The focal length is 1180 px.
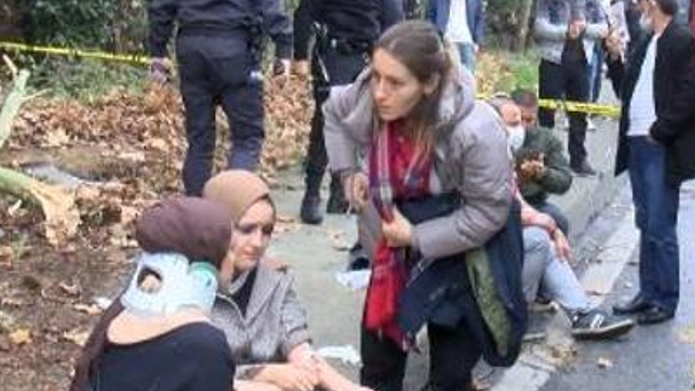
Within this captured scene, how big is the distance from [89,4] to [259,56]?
894 centimetres

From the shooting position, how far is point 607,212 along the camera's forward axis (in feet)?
30.4

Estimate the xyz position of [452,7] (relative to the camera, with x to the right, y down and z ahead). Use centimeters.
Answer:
(112, -200, 1255)

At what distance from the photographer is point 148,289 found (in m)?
2.79

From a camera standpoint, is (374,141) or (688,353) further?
(688,353)

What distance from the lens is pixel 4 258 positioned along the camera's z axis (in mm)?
6234

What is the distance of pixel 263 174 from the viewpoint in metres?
9.23

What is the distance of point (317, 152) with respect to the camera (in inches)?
298

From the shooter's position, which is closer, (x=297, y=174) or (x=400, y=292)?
(x=400, y=292)

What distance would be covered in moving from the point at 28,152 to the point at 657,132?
4.97 meters

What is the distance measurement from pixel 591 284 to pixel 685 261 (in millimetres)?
888

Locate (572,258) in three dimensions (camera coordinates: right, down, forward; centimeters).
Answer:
(149, 41, 774)

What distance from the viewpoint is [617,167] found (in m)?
6.53

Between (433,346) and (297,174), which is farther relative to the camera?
(297,174)

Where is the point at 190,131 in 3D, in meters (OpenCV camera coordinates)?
(-0.88, -0.36, 6.69)

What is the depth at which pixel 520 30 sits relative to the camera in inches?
1066

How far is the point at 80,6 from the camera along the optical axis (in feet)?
49.6

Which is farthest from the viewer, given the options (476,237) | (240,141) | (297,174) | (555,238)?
(297,174)

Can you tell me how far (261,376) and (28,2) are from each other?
42.3ft

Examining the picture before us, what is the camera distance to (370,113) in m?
3.76

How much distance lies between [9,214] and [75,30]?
29.0 ft

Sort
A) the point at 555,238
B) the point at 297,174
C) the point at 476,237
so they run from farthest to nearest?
the point at 297,174 → the point at 555,238 → the point at 476,237

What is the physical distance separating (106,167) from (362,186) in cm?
490
